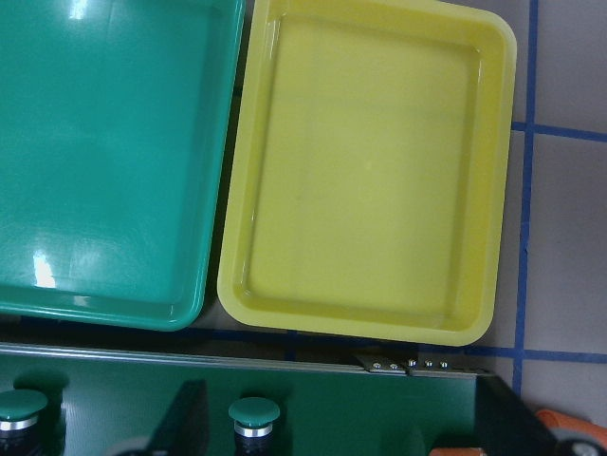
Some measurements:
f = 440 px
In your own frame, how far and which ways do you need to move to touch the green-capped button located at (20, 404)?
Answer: 0.223 metres left / 0.090 metres down / 0.154 metres forward
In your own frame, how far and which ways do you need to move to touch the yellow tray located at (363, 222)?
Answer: 0.045 metres right / 0.032 metres up / 0.287 metres forward
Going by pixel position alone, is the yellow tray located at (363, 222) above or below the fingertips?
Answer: above
